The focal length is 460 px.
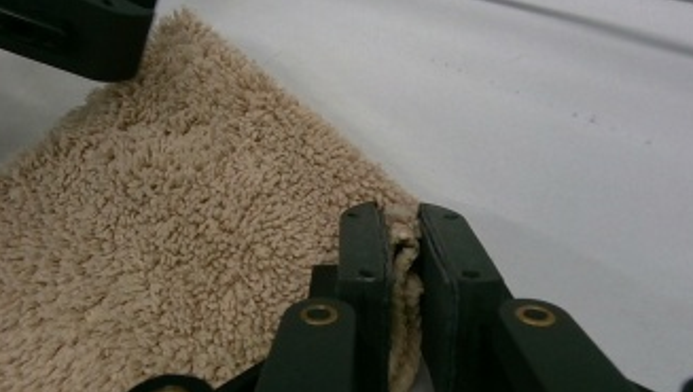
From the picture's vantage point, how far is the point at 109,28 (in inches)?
4.62

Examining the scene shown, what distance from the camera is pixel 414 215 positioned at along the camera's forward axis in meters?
0.10

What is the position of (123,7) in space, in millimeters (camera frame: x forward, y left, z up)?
(115, 54, 46)

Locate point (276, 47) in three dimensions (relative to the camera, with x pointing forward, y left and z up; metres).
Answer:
(0.169, 0.025, 0.054)

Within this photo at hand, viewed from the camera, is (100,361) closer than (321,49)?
Yes

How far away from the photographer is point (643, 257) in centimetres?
10.5

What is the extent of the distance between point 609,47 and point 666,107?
0.087ft

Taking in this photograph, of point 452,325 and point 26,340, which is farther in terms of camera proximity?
point 26,340

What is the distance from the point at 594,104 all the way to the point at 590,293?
0.06 meters

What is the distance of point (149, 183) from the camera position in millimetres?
120

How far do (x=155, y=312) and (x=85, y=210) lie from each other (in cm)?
4.0

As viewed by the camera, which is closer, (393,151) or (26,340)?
(26,340)

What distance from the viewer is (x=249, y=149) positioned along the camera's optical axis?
4.83 inches

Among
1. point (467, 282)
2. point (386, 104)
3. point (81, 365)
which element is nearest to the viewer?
point (467, 282)

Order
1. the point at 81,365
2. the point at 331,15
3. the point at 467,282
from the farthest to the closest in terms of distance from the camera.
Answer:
the point at 331,15, the point at 81,365, the point at 467,282

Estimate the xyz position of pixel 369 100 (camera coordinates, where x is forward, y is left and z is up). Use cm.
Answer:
(14.7, -0.7, 3.0)

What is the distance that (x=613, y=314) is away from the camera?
100mm

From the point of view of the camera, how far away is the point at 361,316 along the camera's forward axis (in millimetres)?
70

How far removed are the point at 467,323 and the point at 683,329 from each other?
0.06 meters

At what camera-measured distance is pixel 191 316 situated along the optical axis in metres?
0.10

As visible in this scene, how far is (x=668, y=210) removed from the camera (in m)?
0.11

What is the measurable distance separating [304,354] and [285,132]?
0.08 meters

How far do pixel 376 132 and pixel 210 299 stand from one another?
70mm
